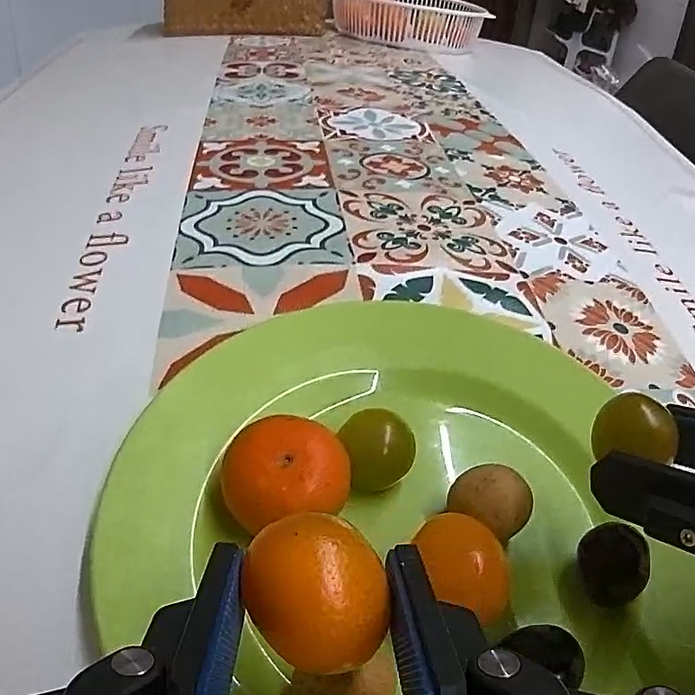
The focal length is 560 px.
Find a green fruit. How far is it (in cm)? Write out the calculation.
Pixel: (378, 443)
Endpoints: (368, 409), (390, 486)
Size in pixels = sqrt((390 - 368)^2 + (486 - 409)^2) = 80 px
Actual size ≈ 2.7 cm
Depth = focal length * actual size / size in pixels = 560 * 2.7 / 80 = 18.9 cm
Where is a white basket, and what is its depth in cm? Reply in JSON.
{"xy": [393, 16], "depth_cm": 66.8}
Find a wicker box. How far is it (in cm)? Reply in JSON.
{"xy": [203, 4], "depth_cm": 65.3}
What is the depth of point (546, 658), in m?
0.138
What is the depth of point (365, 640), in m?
0.102
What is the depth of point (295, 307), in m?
0.267
